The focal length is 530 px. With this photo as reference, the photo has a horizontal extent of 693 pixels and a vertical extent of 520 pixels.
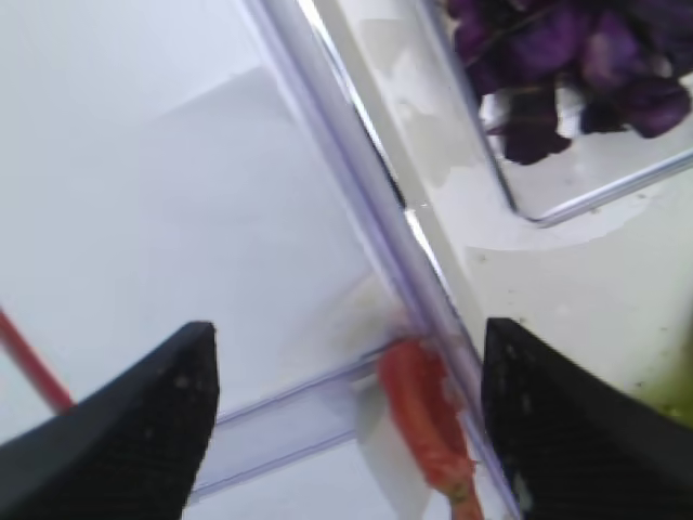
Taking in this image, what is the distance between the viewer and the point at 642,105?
163 millimetres

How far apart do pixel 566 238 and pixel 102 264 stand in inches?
7.43

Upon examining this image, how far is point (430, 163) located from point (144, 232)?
11.8 centimetres

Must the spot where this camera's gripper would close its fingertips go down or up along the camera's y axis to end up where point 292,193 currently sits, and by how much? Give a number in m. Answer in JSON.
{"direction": "up", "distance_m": 0.044}

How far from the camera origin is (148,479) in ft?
0.272

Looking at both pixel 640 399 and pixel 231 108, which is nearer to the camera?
pixel 231 108

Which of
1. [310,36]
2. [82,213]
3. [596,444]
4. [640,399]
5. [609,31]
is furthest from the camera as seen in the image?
[640,399]

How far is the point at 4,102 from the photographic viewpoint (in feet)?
0.653

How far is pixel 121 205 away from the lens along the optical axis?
21.2cm

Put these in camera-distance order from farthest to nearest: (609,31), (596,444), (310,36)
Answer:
1. (310,36)
2. (609,31)
3. (596,444)

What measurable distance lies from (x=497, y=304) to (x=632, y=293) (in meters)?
0.054

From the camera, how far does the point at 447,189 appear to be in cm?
20.5

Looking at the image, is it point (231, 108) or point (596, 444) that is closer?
point (596, 444)

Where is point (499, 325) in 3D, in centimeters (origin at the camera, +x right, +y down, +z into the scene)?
(3.2, 1.9, 11.2)

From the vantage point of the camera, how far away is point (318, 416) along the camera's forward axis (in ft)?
0.800

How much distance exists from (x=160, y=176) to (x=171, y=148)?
0.012 m

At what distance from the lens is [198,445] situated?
10.7 cm

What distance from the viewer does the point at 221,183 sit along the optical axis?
0.684 ft

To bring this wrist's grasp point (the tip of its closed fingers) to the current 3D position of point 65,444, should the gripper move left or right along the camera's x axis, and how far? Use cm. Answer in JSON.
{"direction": "left", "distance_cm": 3.8}

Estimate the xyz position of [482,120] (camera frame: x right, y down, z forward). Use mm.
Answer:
(49, -42, 194)

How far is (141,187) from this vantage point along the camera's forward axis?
210 mm

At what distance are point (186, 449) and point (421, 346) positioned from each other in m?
0.119

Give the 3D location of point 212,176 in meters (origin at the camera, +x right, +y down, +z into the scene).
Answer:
(-0.053, -0.023, 0.207)

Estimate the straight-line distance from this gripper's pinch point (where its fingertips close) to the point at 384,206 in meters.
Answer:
0.098

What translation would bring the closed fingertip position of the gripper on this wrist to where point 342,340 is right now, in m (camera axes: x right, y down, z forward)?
(-0.003, 0.018, 0.110)

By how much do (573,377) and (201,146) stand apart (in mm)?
159

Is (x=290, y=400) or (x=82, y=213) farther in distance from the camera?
(x=290, y=400)
